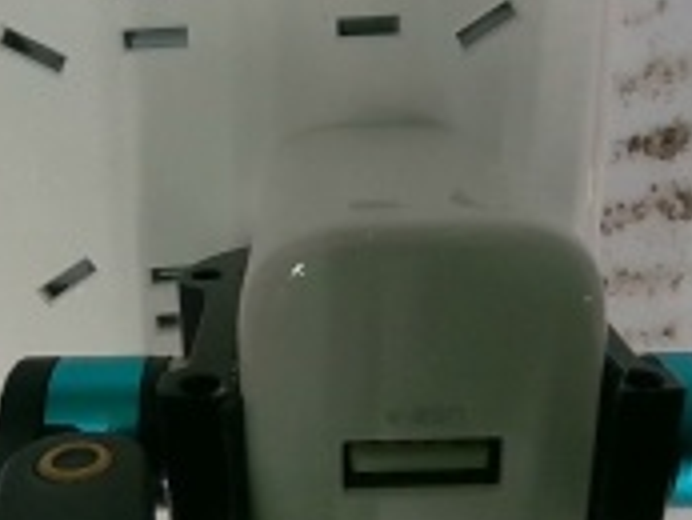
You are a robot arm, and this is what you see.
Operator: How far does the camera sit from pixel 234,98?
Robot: 10.6 cm.
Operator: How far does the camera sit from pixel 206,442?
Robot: 7.9 cm.
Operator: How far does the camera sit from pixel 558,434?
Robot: 8.0 cm.
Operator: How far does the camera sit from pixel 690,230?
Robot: 15.1 cm.
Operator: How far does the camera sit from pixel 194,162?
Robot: 10.7 cm.
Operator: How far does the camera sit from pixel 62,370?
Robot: 8.7 cm.
